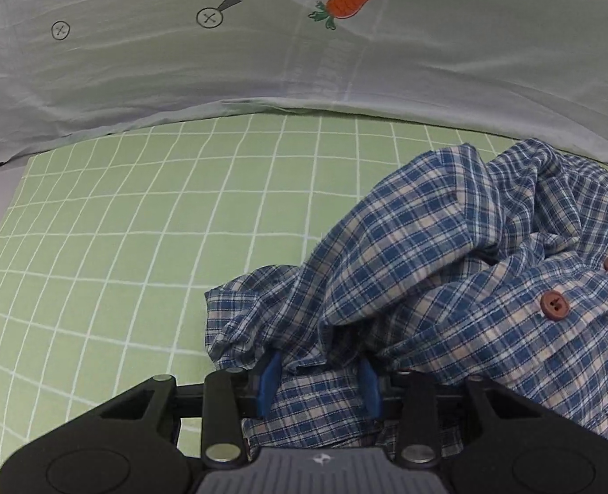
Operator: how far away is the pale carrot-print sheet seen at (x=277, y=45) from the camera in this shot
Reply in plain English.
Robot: It's about 308 mm away.
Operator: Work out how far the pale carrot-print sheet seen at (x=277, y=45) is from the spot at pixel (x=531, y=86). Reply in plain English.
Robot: Estimated: 304 mm.
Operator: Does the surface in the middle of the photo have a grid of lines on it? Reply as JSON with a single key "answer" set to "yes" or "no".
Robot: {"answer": "yes"}
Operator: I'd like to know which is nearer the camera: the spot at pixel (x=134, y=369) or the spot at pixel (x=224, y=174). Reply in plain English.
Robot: That's the spot at pixel (x=134, y=369).
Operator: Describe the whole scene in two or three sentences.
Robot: A black gripper with blue-tipped fingers is at the bottom of the view, right up against a crumpled blue and white checked garment with brown buttons. The garment lies on a green surface with a white grid pattern. Behind it is a pale grey fabric with printed drawings, including an orange carrot.
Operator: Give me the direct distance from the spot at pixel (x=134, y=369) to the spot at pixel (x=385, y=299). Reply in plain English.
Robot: Best guess: 165 mm.
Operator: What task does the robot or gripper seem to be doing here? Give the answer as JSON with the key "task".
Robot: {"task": "handling a crumpled garment, perhaps to pick it up, spread it out or fold it"}
